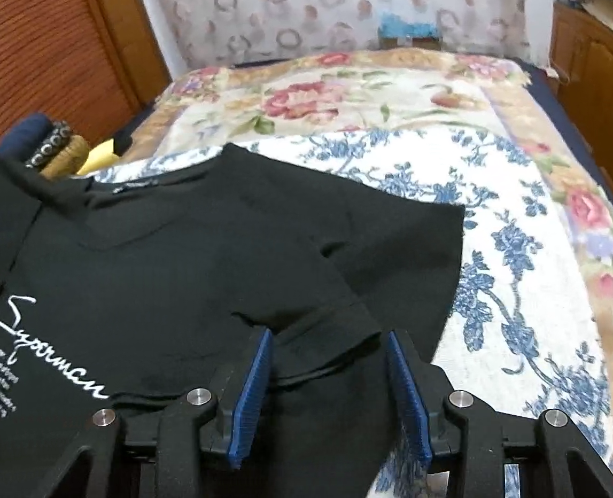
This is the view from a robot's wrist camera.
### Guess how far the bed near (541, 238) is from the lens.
Roughly 15.9 cm.

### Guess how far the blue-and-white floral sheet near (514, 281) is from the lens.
Roughly 14.9 cm.

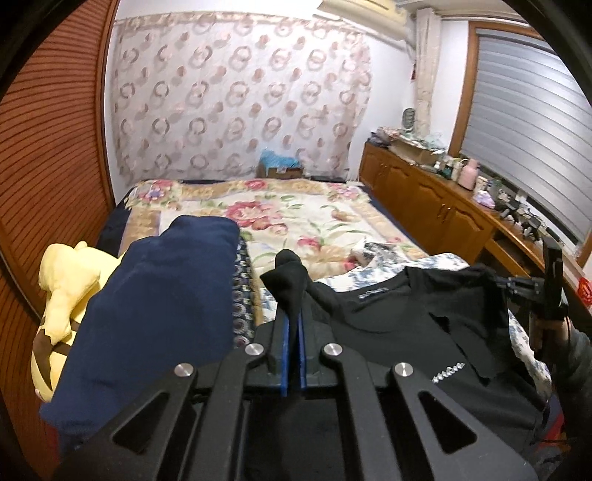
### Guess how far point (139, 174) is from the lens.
Roughly 158.8 cm.

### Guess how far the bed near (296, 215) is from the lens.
Roughly 109.0 cm.

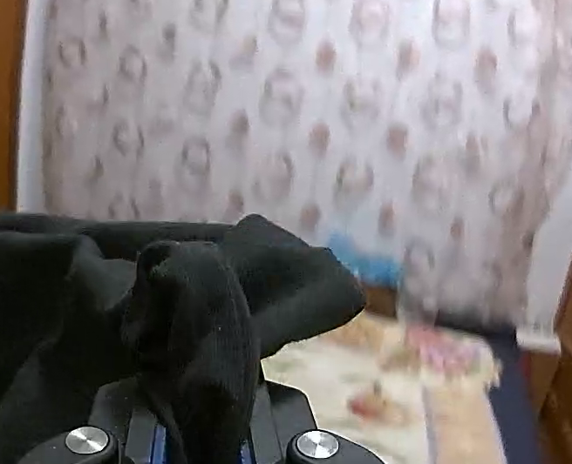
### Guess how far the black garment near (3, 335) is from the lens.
Roughly 14.3 cm.

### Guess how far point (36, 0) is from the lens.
Roughly 210.1 cm.

